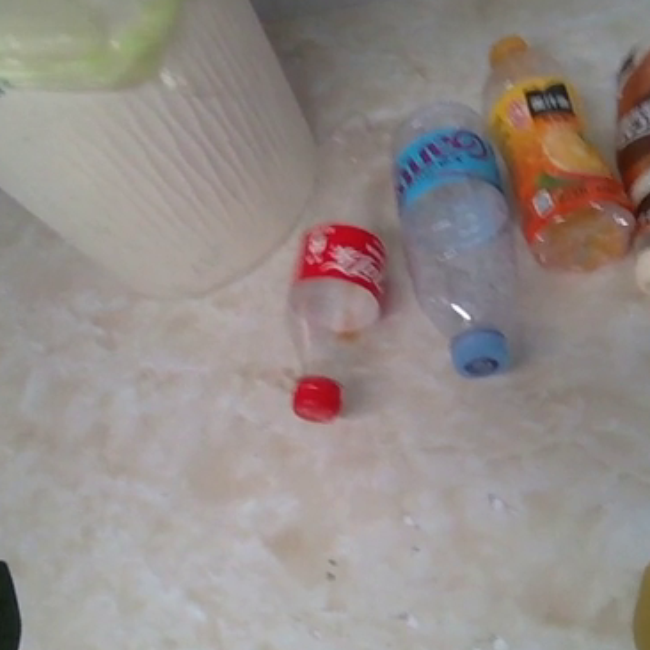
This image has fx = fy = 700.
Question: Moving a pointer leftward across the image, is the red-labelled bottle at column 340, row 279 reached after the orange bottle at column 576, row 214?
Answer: yes

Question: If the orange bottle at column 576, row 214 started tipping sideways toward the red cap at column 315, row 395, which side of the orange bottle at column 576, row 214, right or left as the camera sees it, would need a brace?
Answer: left

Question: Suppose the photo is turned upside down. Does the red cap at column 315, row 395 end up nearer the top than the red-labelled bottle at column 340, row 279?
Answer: yes

